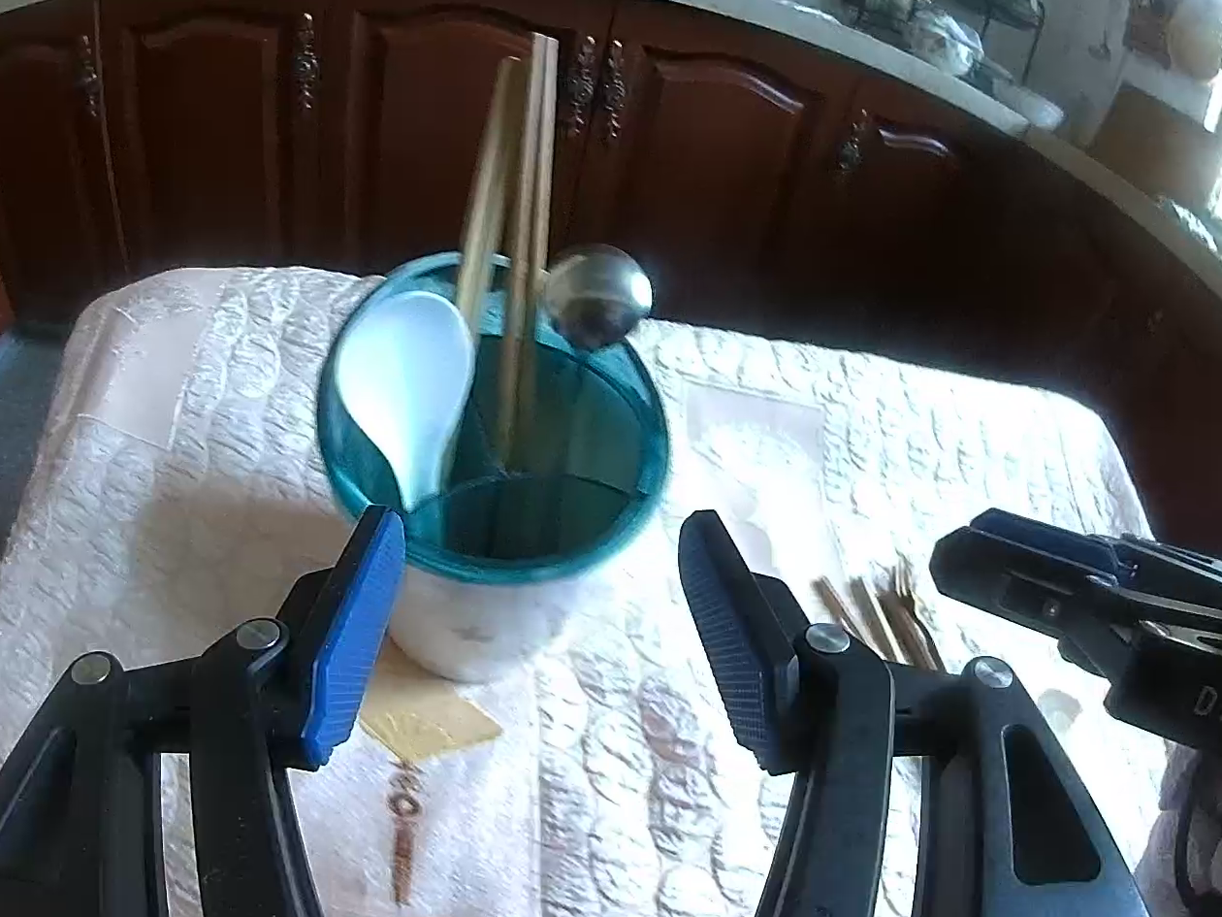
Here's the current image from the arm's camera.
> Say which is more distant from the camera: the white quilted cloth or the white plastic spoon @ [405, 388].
the white quilted cloth
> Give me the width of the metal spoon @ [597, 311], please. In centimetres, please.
about 4 centimetres
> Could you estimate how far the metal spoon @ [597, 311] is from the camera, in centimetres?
about 24 centimetres
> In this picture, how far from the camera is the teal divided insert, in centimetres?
about 22 centimetres
